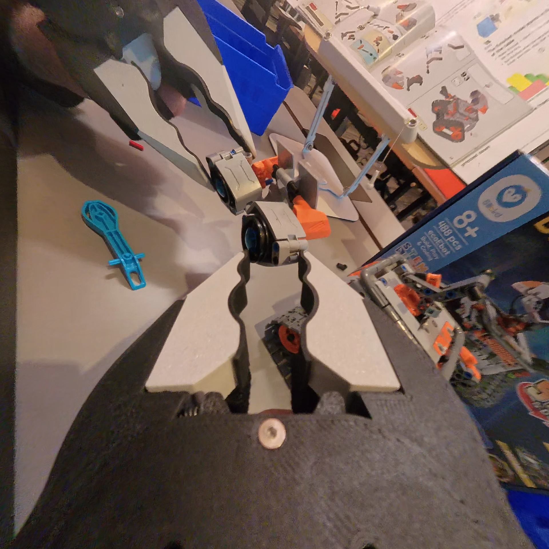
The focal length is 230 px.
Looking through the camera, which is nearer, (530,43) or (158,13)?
(158,13)

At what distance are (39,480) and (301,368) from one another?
189mm

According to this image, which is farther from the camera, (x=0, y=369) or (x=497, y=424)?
(x=497, y=424)

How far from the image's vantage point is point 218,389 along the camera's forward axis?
0.223 feet

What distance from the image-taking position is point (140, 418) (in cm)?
5.5

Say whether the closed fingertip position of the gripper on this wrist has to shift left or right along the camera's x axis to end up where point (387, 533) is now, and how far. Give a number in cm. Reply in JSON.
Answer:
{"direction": "right", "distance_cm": 1.8}

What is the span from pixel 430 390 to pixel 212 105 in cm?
21.7

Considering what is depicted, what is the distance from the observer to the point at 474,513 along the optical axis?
0.04 metres

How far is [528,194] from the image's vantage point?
0.23 m

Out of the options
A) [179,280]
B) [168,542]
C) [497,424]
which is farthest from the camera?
[497,424]

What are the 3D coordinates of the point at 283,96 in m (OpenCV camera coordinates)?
(0.015, -0.310, 0.402)

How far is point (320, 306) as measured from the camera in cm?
9.0

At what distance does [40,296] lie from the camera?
0.17m

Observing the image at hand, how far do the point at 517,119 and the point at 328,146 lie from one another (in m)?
0.40

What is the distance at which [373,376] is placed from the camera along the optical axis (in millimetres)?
65

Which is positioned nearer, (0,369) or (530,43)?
(0,369)

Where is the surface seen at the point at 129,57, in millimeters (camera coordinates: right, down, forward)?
(-106, -159, 169)

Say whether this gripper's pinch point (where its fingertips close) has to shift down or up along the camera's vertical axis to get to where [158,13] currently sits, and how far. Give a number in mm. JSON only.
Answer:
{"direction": "up", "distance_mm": 159}

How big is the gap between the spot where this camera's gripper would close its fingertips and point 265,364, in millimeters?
127

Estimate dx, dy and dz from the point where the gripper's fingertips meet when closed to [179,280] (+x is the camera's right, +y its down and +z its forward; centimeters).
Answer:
(-9.4, 2.1, 7.4)

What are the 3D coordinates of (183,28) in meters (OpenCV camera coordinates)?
(-0.063, -0.170, 0.159)

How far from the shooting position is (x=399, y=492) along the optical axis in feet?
0.14

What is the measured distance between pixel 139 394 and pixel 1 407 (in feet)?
0.46

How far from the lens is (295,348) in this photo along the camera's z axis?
0.23 metres

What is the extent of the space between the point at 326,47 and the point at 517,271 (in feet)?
1.31

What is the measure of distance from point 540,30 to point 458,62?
0.370ft

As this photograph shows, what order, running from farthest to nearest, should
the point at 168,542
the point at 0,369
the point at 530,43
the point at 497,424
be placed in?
the point at 530,43 > the point at 497,424 > the point at 0,369 > the point at 168,542
